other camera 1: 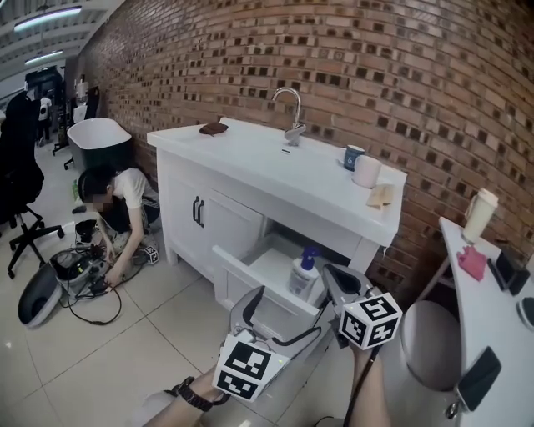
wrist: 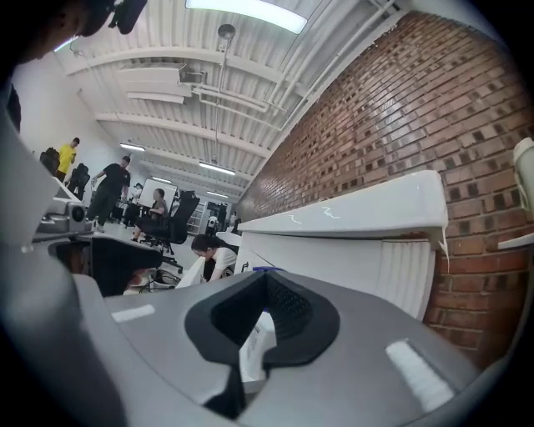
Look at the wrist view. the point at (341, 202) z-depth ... 0.14m
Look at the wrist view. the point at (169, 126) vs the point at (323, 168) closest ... the point at (323, 168)
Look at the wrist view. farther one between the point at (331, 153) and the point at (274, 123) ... the point at (274, 123)
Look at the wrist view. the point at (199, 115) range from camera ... 2.09m
